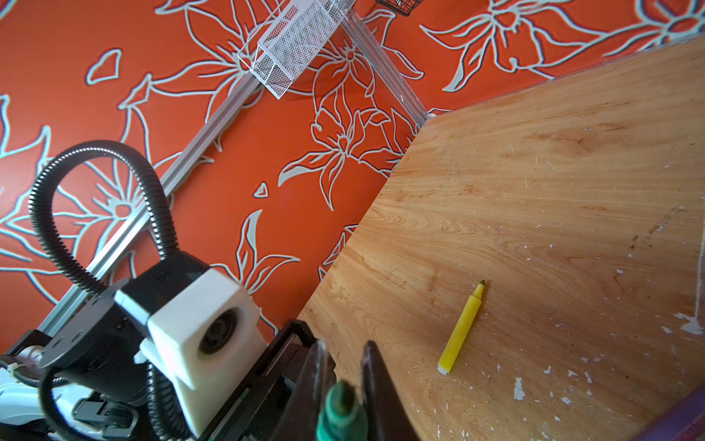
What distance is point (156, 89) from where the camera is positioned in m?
0.523

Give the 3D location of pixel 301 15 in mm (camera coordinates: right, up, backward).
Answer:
(-86, 370, -495)

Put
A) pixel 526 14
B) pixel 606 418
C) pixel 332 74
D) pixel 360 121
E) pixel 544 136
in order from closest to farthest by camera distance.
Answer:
pixel 606 418, pixel 544 136, pixel 526 14, pixel 332 74, pixel 360 121

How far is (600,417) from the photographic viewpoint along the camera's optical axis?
0.664ft

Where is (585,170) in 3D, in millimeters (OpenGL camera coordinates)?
(318, 52, -325)

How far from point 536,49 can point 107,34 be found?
83.3 centimetres

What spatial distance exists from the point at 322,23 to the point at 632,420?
0.690 metres

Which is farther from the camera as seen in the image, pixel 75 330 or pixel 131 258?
pixel 131 258

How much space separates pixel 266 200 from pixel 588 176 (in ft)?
1.989

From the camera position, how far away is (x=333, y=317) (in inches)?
21.25

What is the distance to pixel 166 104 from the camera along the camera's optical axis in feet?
1.750

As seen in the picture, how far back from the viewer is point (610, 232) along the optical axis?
10.53 inches

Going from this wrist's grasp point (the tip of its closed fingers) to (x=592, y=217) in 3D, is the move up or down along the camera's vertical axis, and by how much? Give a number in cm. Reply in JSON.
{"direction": "up", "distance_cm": 4.6}

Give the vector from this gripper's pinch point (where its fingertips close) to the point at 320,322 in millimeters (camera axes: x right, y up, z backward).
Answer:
(-52, -183, -467)

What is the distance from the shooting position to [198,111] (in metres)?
0.558

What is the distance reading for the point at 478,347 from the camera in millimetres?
297

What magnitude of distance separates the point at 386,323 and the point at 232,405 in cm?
32.6

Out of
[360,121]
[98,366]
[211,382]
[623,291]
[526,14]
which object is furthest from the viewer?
[360,121]

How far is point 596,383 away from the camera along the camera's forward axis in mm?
214

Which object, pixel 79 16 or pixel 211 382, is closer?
pixel 211 382

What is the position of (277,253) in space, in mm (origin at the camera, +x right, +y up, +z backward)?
(-178, -100, -662)

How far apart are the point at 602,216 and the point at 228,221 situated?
662 mm

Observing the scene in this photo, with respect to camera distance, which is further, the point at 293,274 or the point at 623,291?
the point at 293,274

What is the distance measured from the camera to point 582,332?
0.783 ft

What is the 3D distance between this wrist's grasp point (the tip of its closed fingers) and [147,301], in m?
0.078

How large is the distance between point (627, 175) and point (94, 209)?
86.4 centimetres

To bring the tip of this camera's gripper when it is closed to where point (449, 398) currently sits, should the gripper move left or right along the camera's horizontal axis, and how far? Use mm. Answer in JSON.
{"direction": "right", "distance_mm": 125}
